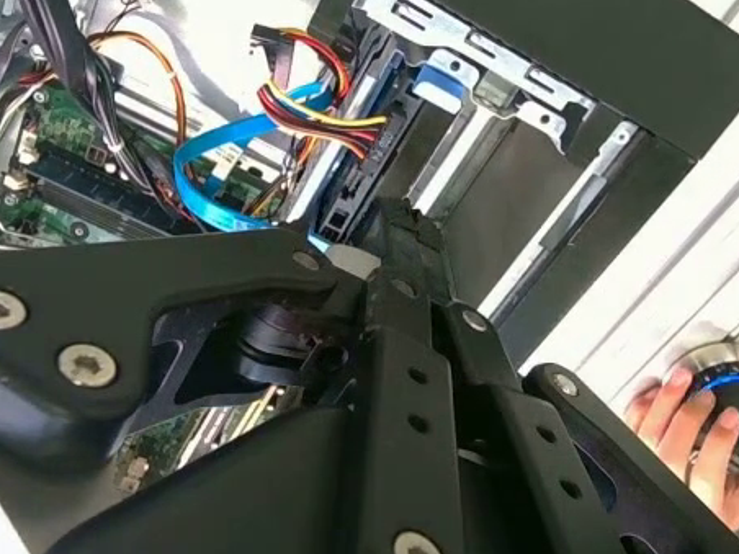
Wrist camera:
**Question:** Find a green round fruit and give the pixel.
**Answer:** I can't spot any green round fruit.

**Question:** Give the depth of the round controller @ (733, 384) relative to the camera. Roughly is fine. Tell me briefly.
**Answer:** 0.45 meters, roughly.

